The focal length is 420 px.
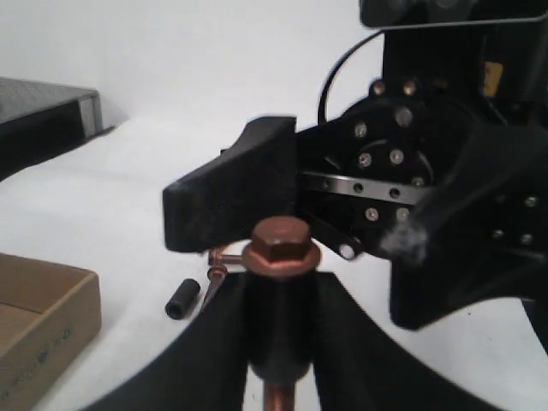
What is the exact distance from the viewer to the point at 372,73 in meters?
0.748

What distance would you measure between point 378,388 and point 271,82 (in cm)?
75.7

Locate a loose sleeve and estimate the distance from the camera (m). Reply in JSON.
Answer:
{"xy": [182, 299], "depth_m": 0.348}

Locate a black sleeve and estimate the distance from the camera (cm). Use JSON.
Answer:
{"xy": [276, 330], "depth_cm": 10.7}

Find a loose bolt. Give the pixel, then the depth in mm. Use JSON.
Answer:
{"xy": [218, 267], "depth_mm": 403}

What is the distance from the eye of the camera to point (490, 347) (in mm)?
349

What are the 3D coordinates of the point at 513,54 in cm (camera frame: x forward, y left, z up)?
(18.6, -10.4, 5.8)

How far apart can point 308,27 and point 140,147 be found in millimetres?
356

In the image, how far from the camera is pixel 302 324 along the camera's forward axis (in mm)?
108

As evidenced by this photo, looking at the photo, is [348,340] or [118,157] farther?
[118,157]

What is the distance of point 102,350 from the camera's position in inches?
12.13

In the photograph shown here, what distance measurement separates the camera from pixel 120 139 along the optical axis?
0.749m

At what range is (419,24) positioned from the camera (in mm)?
174

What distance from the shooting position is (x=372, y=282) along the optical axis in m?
0.417

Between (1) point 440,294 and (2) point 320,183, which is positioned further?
(2) point 320,183

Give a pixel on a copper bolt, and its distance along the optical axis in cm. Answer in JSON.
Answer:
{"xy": [280, 248], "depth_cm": 10.3}

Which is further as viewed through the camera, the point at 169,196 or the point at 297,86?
the point at 297,86

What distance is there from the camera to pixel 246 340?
4.02 inches

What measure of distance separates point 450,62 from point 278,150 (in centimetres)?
7.9

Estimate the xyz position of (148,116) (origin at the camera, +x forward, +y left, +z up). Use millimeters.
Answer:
(859, 255, 143)

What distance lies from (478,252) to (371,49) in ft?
2.170
